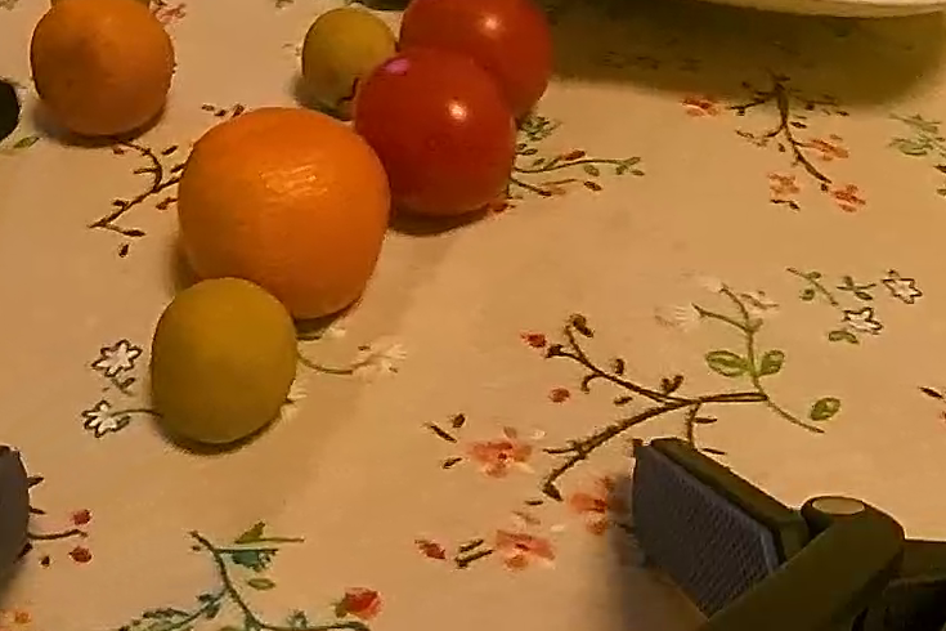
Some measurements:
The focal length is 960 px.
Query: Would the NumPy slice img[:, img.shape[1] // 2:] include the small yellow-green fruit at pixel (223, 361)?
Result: No.
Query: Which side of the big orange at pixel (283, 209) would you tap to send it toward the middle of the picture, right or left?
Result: Left.
